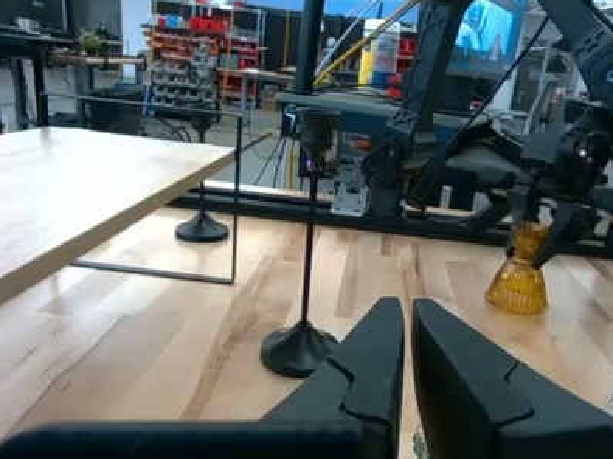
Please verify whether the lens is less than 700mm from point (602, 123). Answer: Yes
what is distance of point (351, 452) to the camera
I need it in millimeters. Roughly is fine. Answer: 35mm
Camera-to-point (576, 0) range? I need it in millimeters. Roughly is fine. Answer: 493mm
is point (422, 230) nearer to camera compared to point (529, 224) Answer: No
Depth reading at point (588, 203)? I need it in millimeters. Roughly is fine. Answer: 508mm
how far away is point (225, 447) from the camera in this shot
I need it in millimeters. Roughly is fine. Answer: 36mm
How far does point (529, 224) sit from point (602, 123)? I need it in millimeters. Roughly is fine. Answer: 127mm
